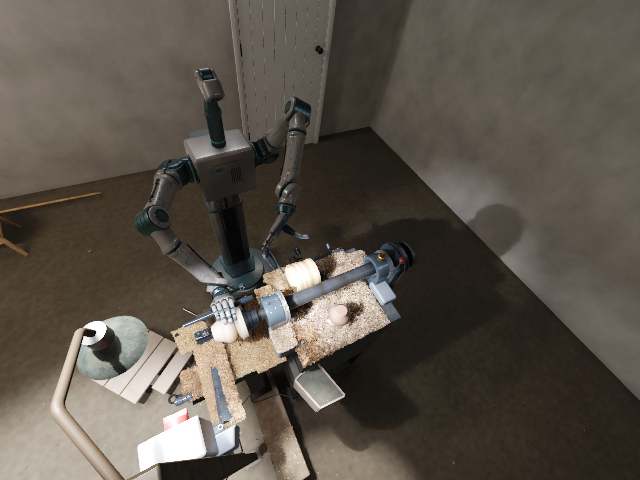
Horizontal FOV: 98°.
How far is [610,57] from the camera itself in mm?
1648

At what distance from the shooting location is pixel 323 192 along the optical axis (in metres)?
2.938

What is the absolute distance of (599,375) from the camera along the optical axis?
2.115 m

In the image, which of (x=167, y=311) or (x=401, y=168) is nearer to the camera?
(x=167, y=311)

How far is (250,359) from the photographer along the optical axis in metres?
1.111

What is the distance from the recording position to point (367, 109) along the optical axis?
355.8 centimetres

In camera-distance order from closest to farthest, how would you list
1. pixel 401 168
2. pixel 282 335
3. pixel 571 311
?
1. pixel 282 335
2. pixel 571 311
3. pixel 401 168

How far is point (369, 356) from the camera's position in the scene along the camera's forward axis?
6.560 ft

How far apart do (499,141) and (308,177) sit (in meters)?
1.777

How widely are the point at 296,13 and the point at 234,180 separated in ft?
6.172

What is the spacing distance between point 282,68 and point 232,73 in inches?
17.78

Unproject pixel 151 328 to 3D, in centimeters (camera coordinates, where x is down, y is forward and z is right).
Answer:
(61.1, 193.9, -116.3)

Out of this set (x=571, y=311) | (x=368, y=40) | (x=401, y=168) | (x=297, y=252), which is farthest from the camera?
(x=401, y=168)

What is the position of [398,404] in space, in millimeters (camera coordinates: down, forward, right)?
(1077, 1839, 514)

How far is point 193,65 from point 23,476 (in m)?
2.844

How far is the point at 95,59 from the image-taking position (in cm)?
202.4

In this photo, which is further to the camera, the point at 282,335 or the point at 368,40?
the point at 368,40

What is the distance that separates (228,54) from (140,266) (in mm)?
1901

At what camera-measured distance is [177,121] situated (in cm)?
260.7

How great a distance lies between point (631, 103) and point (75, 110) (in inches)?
148.31

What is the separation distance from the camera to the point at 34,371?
5.619 ft

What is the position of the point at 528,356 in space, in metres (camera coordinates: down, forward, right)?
(0.887, 2.138, 1.587)

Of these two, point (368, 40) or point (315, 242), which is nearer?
point (315, 242)
